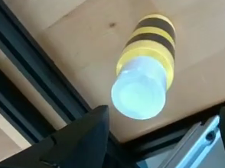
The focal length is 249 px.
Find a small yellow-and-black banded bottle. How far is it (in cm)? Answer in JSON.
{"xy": [144, 70], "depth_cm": 12.1}
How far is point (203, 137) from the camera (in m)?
0.225
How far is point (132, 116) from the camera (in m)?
0.124
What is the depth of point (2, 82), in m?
0.234
